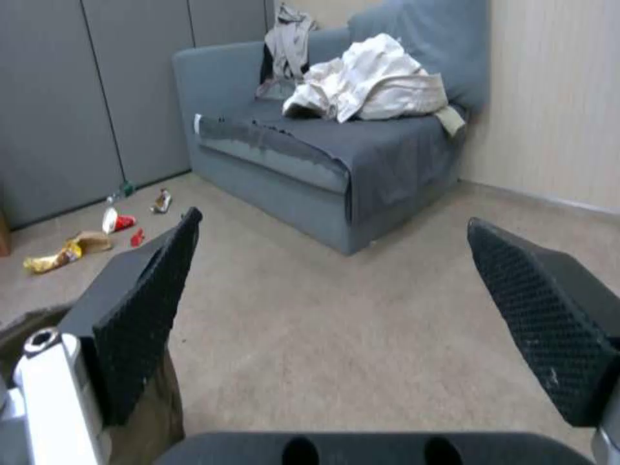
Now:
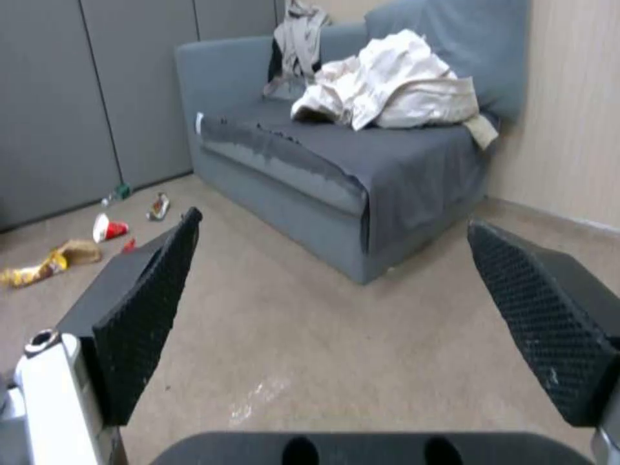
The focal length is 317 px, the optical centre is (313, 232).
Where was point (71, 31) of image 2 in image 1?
[77, 41]
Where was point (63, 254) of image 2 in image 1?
[78, 243]
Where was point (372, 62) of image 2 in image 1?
[353, 62]
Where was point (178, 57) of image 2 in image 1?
[175, 63]
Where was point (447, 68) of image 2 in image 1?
[418, 65]
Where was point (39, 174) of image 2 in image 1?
[48, 174]
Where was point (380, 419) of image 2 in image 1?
[361, 351]
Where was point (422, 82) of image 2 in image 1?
[397, 78]
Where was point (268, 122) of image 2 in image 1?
[263, 118]
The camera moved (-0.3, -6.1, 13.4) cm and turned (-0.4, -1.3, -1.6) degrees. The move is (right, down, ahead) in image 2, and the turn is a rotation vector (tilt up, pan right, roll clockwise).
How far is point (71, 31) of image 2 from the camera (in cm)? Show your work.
In image 1: (77, 41)
Lens distortion: small, but non-square pixels can throw off triangulation
Depth ~ 141.1 cm
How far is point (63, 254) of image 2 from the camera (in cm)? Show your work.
In image 1: (78, 243)
Lens distortion: small
Corrected for the turn = (78, 243) rotated by (0.4, 1.3, 1.6) degrees = (89, 234)
Disparity in x = 89 - 63 = 26 px
Pixels from centre = 89 - 313 = -224 px
Depth = (focal length * move right - pixels from centre * move ahead) / disparity = (317 * (-0.3) - (-224) * 13.4) / 26 = (-95.1 - (-3001.6)) / 26 = 2906.5 / 26 = 111.8 cm
